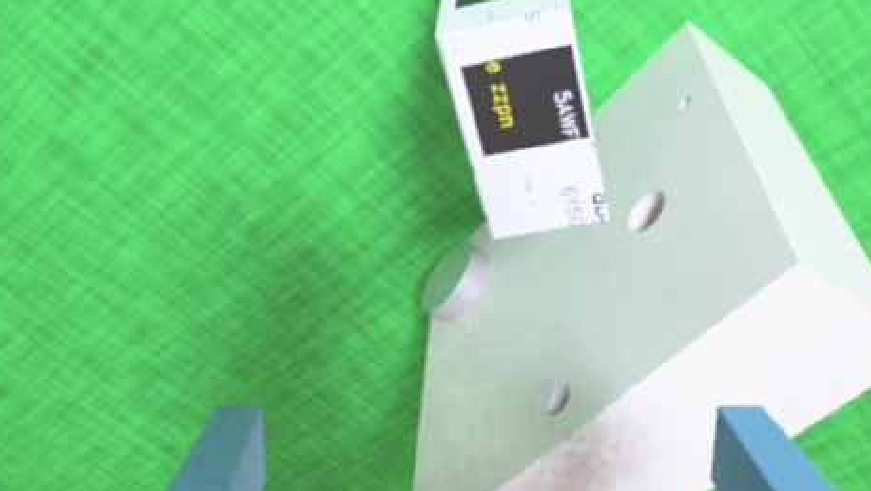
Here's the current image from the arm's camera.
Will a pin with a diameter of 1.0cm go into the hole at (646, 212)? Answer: Yep.
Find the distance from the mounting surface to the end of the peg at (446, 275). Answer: 1.0cm.
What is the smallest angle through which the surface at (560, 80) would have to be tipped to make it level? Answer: 0 deg.
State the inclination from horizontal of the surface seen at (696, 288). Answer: 90 deg.
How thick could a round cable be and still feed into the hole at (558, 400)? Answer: 1.0cm.
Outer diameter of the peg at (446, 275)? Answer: 3.3cm.
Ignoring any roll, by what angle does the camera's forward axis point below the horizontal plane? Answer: 53 deg.
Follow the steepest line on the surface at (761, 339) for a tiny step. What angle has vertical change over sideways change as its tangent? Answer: 0 deg.
